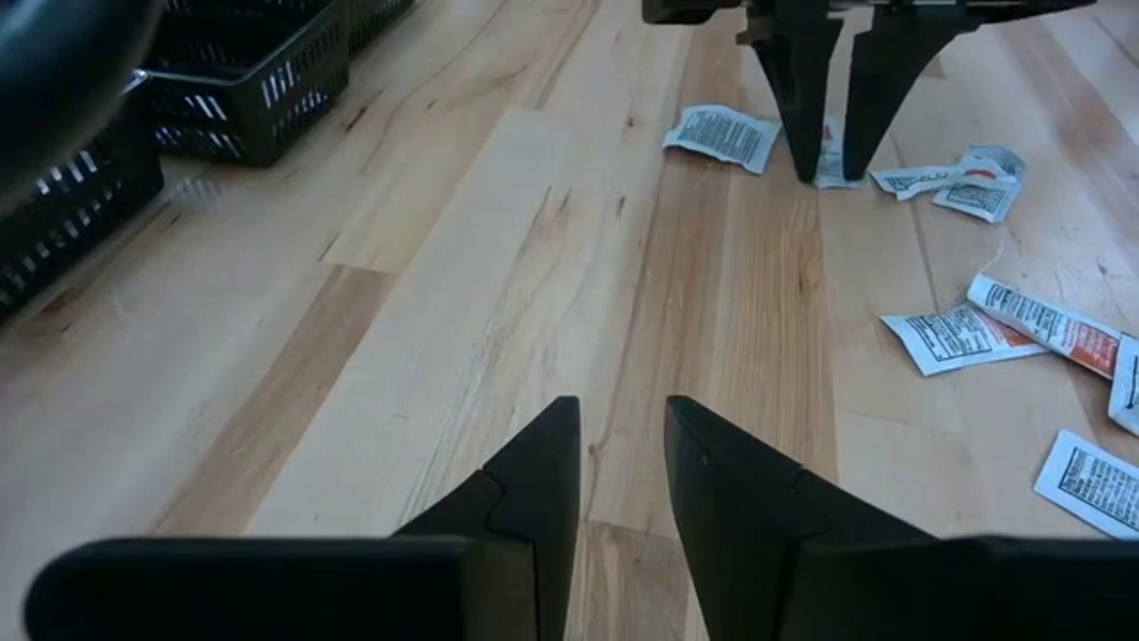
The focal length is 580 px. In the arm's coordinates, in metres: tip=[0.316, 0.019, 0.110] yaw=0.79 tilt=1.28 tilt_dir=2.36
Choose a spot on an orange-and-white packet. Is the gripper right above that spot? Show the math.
Orange-and-white packet: at (1077, 337)
Where the gripper would land: (607, 627)
Error right in the image: about 0.188 m
Error up in the image: about 0.100 m
Image right, in the arm's axes = (cos(yaw), sin(yaw)) = (cos(0.79), sin(0.79)) = (0.704, 0.710)
Image up, in the arm's axes = (-sin(yaw), cos(yaw)) = (-0.710, 0.704)
Move = error right * image right + error up * image up = 0.188 * (0.704, 0.710) + 0.100 * (-0.710, 0.704) = (0.061, 0.204) m
New position = tip + move = (0.316, 0.019) + (0.061, 0.204) = (0.377, 0.223) m
Length of the move = sqrt(0.061^2 + 0.204^2) = 0.213 m
Lined up (within 0.02 m)? 0.213 >= 0.02, so no
